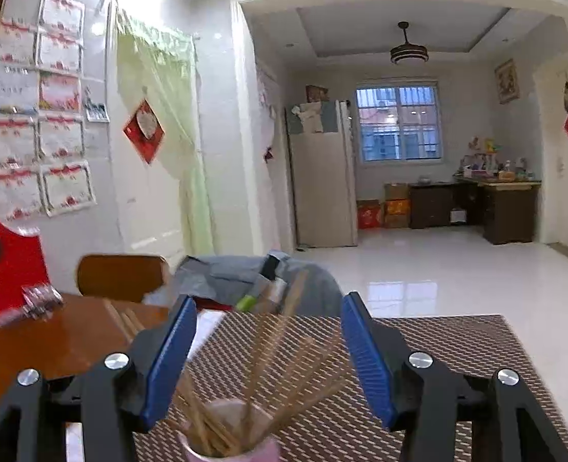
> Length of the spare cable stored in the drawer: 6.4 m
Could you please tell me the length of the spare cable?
6.4 m
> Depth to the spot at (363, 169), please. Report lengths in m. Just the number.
4.58
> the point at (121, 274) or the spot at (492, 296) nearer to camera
point at (121, 274)
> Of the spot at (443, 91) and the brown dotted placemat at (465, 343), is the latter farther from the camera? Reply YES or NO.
NO
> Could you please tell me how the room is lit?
Fairly bright, with daylight at the window
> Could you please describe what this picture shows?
A gripper with two blue-and-black fingers is held near a light-coloured cup of wooden utensils on a dark patterned surface, with a white-tiled room, a refrigerator and a barred window in the background.
